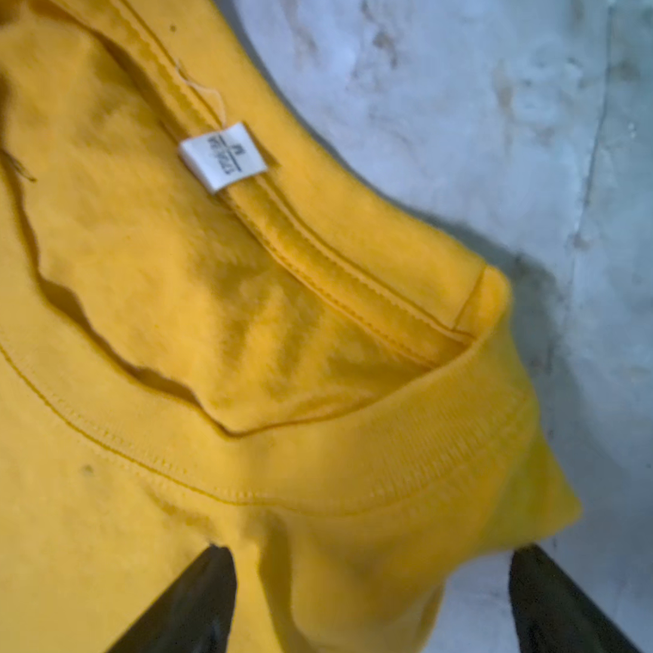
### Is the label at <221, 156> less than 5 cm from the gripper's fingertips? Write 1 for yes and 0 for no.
0

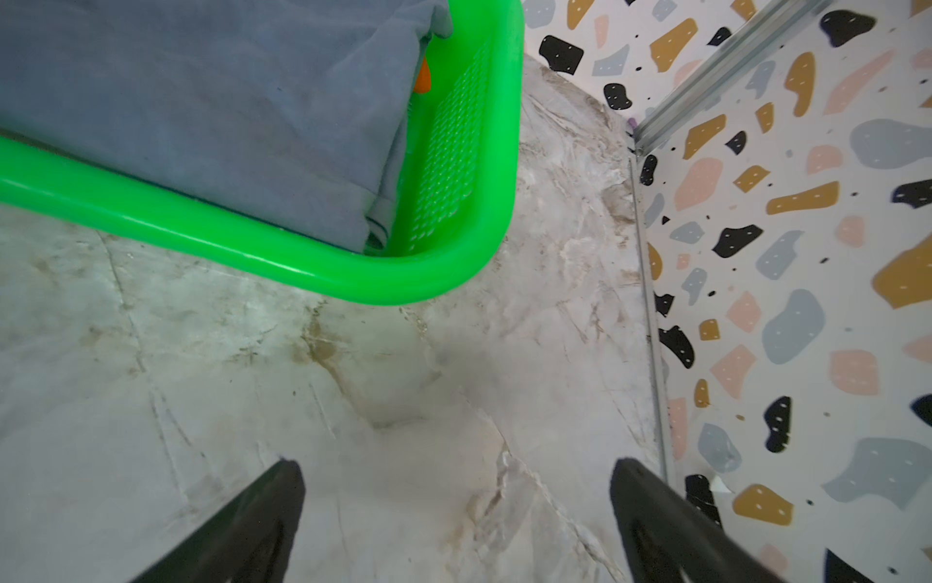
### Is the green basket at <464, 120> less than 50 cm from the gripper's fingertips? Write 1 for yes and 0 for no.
1

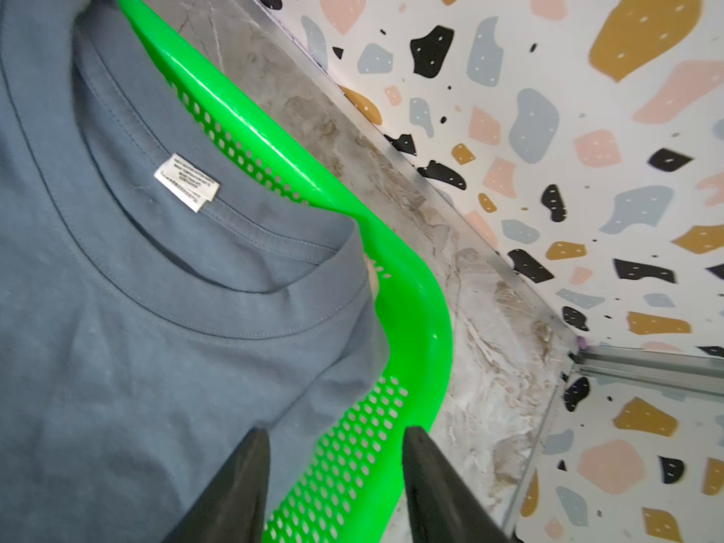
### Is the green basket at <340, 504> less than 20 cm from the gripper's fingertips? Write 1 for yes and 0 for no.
1

